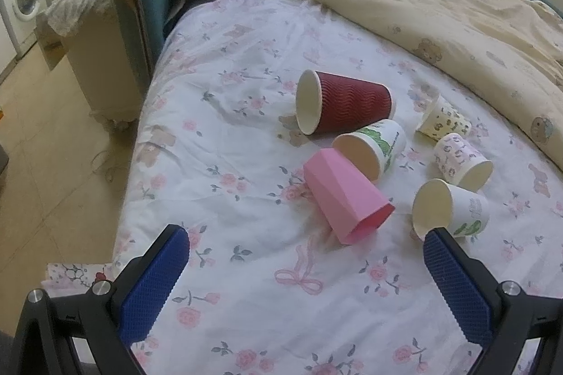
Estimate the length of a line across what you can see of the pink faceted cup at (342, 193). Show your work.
Real size ≈ 5.8 cm
Edges: (322, 213), (363, 175)
Size in the image = √((363 − 322)² + (213 − 175)²) = 56 px
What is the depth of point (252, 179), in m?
0.321
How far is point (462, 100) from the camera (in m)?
0.464
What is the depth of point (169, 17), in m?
0.482
